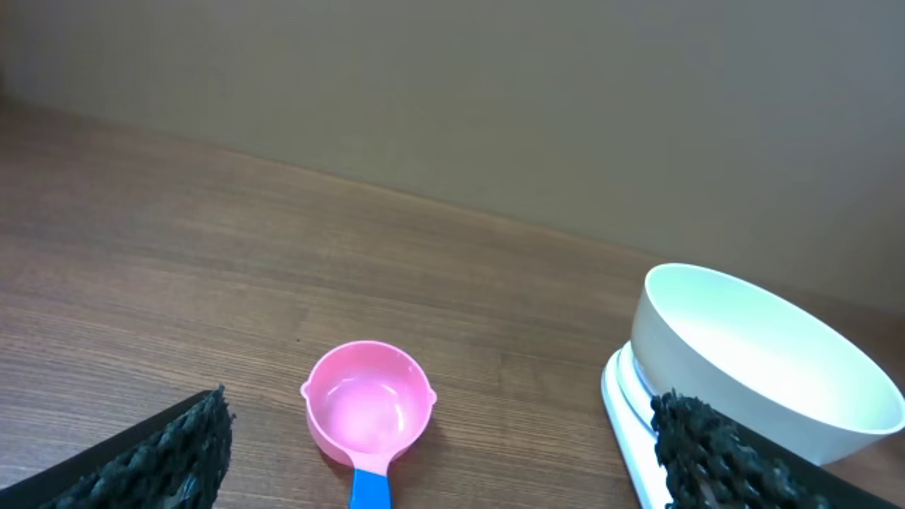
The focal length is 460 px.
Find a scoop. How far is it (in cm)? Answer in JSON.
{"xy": [369, 395], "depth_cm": 30.0}
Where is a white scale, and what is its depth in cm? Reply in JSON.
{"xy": [624, 388], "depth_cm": 34.1}
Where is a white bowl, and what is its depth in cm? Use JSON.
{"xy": [730, 345], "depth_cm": 38.1}
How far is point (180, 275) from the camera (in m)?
0.37
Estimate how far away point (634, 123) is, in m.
0.57
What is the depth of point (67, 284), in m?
0.33
